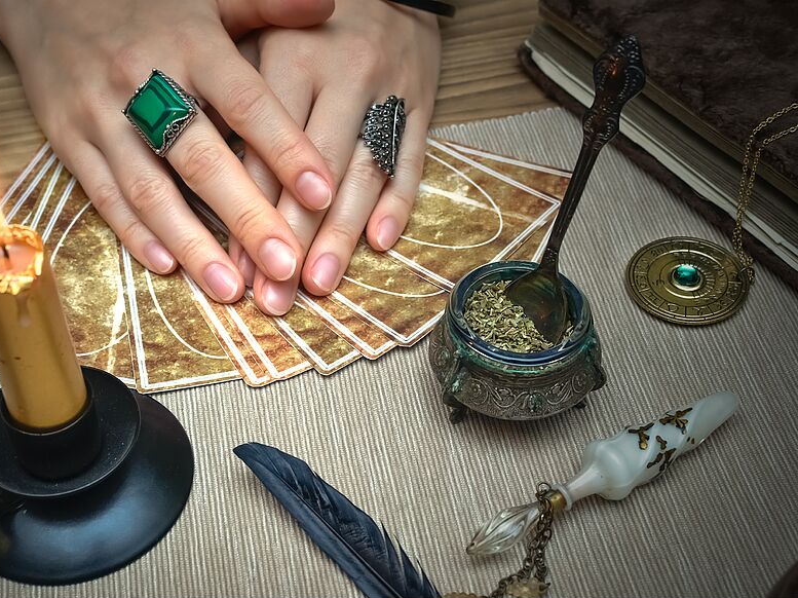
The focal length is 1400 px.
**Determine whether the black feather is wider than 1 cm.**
yes

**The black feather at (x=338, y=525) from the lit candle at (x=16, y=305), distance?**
about 16.4 cm

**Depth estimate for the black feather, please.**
about 53.8 cm

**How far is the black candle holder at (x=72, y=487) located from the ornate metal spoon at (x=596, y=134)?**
about 23.0 cm

